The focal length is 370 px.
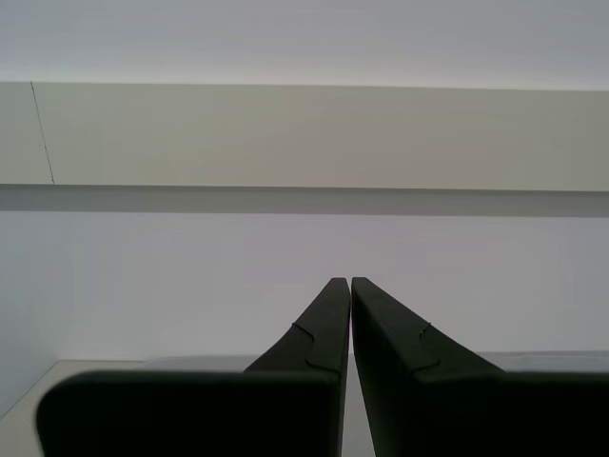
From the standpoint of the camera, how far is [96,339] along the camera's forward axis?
0.554 meters

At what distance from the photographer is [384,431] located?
0.233ft

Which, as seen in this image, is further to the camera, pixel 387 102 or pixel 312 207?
pixel 312 207

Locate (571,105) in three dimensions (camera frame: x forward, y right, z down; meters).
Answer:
(0.414, 0.291, -0.142)

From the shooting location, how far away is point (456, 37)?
0.408 m

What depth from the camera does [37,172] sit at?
434mm

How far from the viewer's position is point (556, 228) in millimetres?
508

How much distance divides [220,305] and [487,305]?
1.284 ft

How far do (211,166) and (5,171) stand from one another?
0.242 meters

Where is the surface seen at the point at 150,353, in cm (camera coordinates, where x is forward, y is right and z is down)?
(56.5, -24.6, 18.5)

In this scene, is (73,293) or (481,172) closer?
(481,172)

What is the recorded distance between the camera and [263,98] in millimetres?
404

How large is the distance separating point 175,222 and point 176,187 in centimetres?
4.8

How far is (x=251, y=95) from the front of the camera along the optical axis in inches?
15.85

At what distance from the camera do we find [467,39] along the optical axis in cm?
40.9

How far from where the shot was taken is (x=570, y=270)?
20.86 inches

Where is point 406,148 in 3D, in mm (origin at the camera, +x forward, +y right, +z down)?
(426, 108, -96)

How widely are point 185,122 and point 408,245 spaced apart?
1.058 ft

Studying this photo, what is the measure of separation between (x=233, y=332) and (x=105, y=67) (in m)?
0.381

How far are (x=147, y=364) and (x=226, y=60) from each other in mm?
448

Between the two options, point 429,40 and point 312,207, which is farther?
point 312,207
